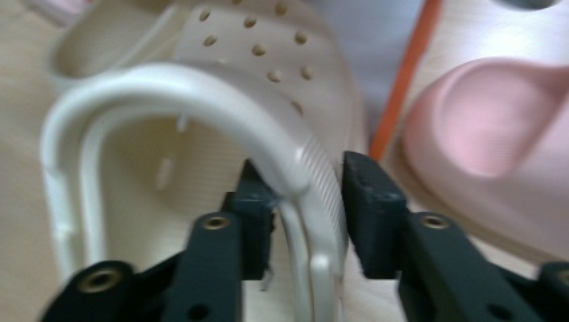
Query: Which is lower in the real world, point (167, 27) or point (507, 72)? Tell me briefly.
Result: The one that's lower is point (507, 72).
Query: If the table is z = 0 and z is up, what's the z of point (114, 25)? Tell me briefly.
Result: Measured up from the table, point (114, 25) is at 51 millimeters.
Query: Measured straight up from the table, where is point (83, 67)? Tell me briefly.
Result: Measured up from the table, point (83, 67) is at 48 millimeters.
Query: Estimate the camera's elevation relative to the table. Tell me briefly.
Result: The lens's height over the table is 166 millimeters.
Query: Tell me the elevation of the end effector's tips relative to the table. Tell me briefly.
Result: The tool tip's height over the table is 65 millimeters.
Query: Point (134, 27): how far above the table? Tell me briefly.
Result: Relative to the table, the height of point (134, 27) is 44 millimeters.
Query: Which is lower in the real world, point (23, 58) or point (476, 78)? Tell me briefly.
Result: Of point (23, 58) and point (476, 78), point (23, 58) is lower.
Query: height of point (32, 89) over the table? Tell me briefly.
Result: Measured up from the table, point (32, 89) is at 0 millimeters.
